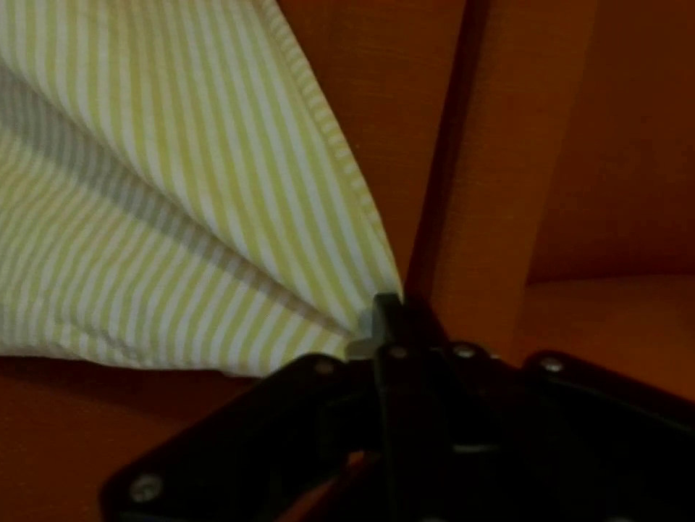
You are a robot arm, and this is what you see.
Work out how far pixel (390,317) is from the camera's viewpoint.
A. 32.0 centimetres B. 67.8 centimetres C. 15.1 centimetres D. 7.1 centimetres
C
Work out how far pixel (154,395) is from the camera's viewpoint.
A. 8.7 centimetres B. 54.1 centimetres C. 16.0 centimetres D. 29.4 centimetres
D
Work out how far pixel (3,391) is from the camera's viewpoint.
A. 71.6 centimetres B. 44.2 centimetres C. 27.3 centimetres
C
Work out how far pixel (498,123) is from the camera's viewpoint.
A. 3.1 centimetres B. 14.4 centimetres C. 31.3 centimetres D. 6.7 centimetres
C
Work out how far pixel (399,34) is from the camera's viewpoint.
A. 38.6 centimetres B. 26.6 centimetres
B
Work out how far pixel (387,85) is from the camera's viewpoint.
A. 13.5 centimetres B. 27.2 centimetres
B
